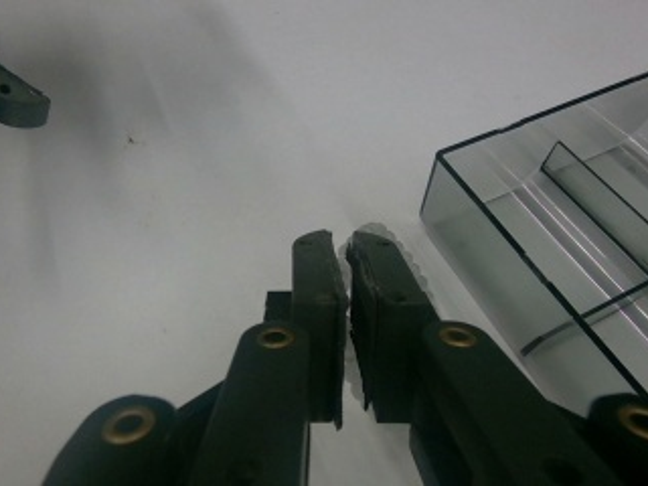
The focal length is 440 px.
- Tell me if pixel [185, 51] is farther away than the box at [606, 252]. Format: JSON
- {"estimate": true}
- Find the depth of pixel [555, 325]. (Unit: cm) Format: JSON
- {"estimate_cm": 12.6}
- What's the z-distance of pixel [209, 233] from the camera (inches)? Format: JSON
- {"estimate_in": 7.1}
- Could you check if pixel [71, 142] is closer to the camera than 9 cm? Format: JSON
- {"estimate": false}
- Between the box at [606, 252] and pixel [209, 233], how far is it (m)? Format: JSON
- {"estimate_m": 0.157}
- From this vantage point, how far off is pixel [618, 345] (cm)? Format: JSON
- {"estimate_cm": 15.5}
